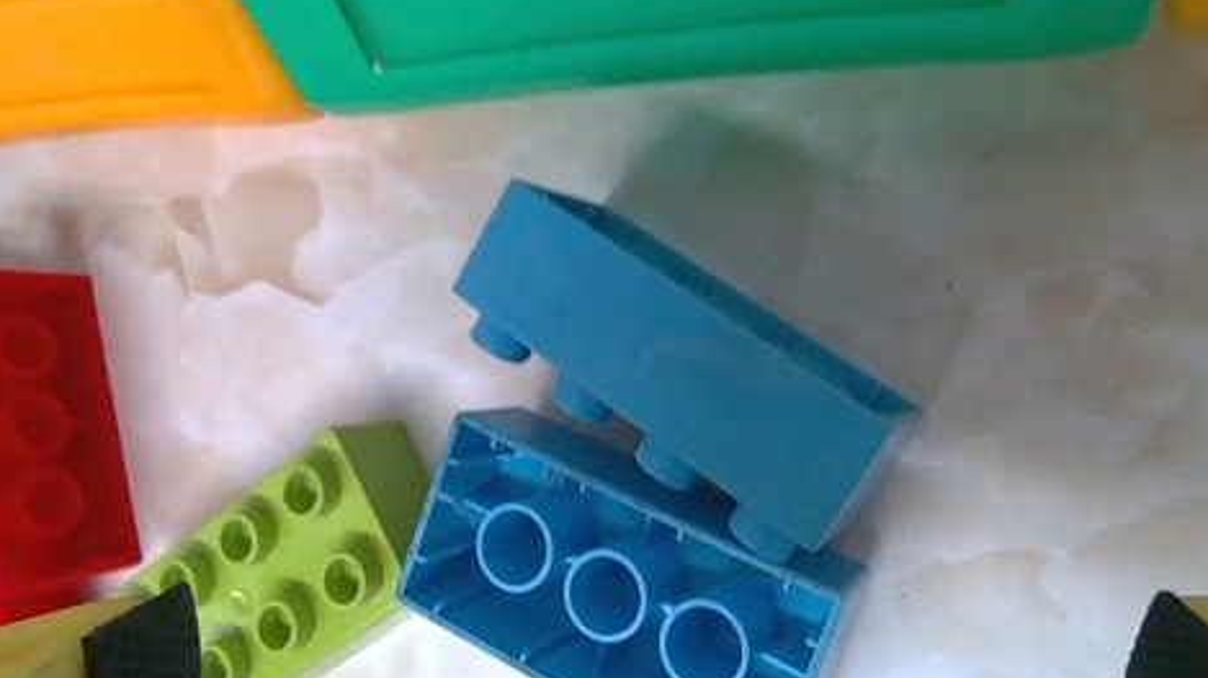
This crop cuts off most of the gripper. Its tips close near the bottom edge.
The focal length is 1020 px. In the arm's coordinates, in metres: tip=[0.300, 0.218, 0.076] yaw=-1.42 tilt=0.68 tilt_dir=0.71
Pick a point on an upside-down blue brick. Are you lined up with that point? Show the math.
Upside-down blue brick: pixel (616, 604)
Where the gripper would land if lowered vertically: (790, 568)
Gap right in the picture ≈ -0.028 m
Gap up in the picture ≈ -0.008 m
Picture right, in the arm's axes = (cos(yaw), sin(yaw)) = (cos(-1.42), sin(-1.42)) = (0.150, -0.989)
Picture up, in the arm's axes = (-sin(yaw), cos(yaw)) = (0.989, 0.150)
Move = gap right · picture right + gap up · picture up = -0.028 · (0.150, -0.989) + (-0.008) · (0.989, 0.150) = (-0.012, 0.026) m
Goal = tip + move = (0.300, 0.218) + (-0.012, 0.026) = (0.288, 0.244) m
Length of the move = √((-0.012)² + 0.026²) = 0.029 m
Lined up (within 0.02 m)? 0.029 ≥ 0.02, so no
